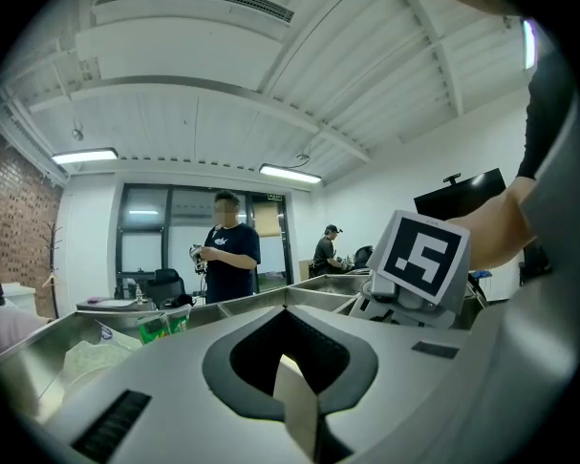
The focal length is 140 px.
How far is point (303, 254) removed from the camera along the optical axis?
3395 mm

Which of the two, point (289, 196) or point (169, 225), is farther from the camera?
point (289, 196)

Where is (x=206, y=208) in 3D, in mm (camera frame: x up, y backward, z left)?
(470, -2608, 1646)

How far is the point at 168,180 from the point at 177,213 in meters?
0.64

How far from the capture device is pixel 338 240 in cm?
325.5

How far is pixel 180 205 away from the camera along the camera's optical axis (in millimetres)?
2321

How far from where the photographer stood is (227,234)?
38.93 inches

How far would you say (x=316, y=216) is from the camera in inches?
144.74

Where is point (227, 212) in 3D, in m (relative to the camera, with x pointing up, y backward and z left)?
(0.141, -0.975, 0.442)

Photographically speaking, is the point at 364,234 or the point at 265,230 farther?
the point at 265,230

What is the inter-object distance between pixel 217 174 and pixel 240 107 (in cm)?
137.0

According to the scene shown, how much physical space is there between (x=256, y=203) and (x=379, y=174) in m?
2.63

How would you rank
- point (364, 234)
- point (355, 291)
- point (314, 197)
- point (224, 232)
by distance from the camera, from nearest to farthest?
1. point (355, 291)
2. point (224, 232)
3. point (364, 234)
4. point (314, 197)

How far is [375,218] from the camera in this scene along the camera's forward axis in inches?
99.01

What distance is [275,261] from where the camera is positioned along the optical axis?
3269 mm

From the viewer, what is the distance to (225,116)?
1502 millimetres

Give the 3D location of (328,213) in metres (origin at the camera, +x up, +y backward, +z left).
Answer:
(0.464, -3.495, -0.948)

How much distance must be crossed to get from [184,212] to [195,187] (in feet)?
1.79

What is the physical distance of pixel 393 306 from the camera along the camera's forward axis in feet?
0.41

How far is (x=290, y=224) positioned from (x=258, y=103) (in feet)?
8.51

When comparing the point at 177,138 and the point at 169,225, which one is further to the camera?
the point at 169,225

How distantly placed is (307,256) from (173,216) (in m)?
2.98

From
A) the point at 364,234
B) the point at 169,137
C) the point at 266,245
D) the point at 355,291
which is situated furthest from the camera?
the point at 266,245
